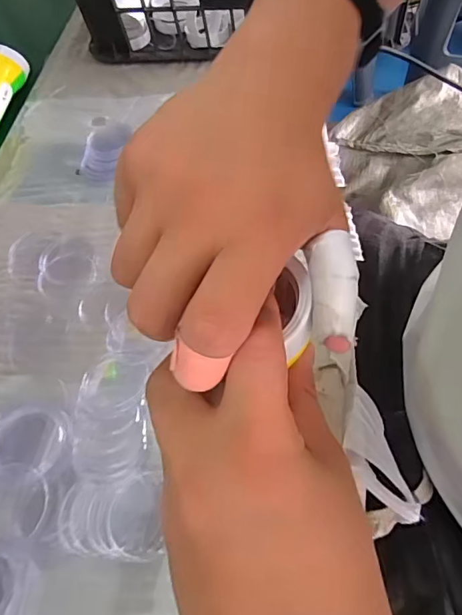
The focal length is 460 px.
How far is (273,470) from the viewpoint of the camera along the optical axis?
158mm

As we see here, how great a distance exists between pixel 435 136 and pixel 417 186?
194 millimetres

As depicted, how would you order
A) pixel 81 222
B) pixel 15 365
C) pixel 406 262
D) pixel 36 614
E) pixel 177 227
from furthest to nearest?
pixel 406 262, pixel 81 222, pixel 15 365, pixel 36 614, pixel 177 227

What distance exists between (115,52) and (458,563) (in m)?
0.594

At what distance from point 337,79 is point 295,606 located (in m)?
0.198

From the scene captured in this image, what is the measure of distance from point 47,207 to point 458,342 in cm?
36.7

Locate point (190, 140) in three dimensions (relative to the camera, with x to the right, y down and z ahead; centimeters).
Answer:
(-1.5, -6.5, 16.4)

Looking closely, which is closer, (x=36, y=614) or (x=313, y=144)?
(x=313, y=144)

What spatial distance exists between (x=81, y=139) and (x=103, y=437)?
0.292 m

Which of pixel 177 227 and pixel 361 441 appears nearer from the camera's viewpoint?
pixel 177 227

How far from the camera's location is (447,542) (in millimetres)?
387

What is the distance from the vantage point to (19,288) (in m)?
0.403

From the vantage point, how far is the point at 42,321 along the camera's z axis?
15.43 inches

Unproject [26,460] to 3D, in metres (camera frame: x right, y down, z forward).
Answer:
(-0.121, 0.083, 0.336)

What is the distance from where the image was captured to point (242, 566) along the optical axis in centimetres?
16.1

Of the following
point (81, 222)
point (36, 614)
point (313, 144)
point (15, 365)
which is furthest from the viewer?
point (81, 222)

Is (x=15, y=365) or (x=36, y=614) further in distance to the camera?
(x=15, y=365)

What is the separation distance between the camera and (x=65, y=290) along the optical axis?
15.68 inches

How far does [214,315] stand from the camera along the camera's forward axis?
0.483 feet

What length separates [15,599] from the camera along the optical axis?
1.040ft

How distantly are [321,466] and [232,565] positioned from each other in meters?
0.038

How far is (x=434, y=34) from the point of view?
1.120 metres

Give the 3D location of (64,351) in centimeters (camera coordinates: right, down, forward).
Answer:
(-12.0, 2.2, 38.0)
